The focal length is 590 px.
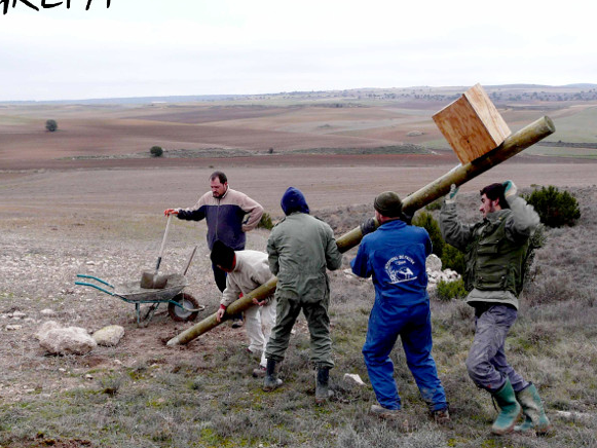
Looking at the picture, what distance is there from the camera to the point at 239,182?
38.1 m

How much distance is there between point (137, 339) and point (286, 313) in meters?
2.82

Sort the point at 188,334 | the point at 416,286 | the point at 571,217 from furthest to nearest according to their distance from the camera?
1. the point at 571,217
2. the point at 188,334
3. the point at 416,286

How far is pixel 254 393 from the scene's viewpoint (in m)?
5.81

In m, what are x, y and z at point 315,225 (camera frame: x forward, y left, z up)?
(5.54, -0.17, -0.02)

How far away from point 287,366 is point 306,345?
0.86 meters

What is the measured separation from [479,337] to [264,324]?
109 inches

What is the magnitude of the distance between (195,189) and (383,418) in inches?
1167

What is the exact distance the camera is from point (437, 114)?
4528 millimetres

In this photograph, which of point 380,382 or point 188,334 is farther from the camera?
point 188,334

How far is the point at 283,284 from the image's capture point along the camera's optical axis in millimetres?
5554

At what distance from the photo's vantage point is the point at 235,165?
49.3m

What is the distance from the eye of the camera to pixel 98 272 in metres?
11.2

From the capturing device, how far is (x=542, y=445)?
4.43 meters

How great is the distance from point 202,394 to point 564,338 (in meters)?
4.45

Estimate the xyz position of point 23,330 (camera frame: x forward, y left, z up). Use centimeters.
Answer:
(754, 346, -134)

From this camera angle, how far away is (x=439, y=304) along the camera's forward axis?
9.52 meters

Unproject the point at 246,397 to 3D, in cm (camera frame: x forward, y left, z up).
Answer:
(569, 51, -168)

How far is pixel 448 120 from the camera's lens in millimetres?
4631

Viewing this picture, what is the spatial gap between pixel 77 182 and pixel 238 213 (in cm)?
3331

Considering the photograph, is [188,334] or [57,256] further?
[57,256]

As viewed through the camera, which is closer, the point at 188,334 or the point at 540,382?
the point at 540,382

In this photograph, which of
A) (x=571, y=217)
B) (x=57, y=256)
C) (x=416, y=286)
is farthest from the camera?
(x=571, y=217)
